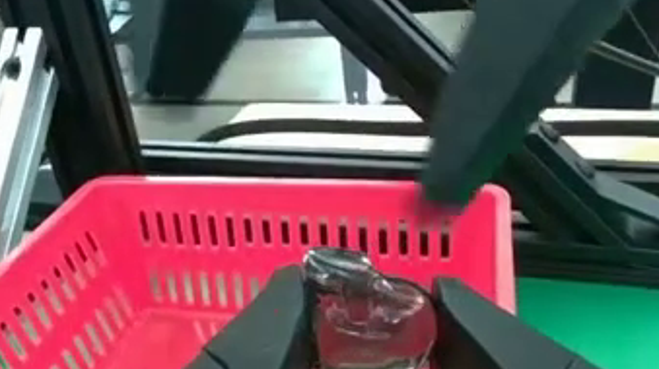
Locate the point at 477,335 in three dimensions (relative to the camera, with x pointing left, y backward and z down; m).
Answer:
(-0.018, -0.079, 0.019)

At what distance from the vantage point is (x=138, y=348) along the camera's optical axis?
228 millimetres

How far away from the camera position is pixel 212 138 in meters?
0.368

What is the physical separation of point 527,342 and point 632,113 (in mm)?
323

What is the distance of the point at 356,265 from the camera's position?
0.110 metres

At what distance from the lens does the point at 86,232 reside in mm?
222

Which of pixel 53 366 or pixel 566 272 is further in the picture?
pixel 566 272

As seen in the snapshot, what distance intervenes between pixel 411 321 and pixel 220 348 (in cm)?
4.1

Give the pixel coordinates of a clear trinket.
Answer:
[364,319]

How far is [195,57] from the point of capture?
111mm

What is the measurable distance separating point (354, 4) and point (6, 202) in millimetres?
159

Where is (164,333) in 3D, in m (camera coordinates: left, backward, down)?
(0.062, -0.234, 0.056)

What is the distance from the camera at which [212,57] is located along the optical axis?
0.112 meters

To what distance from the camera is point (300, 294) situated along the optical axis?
0.314ft

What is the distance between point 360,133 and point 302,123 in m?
0.034

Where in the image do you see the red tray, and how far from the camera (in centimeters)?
(74, 309), 21.2 centimeters

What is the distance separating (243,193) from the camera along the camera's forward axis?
0.717 ft

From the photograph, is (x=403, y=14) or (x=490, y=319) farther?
(x=403, y=14)

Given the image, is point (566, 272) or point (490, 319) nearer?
point (490, 319)
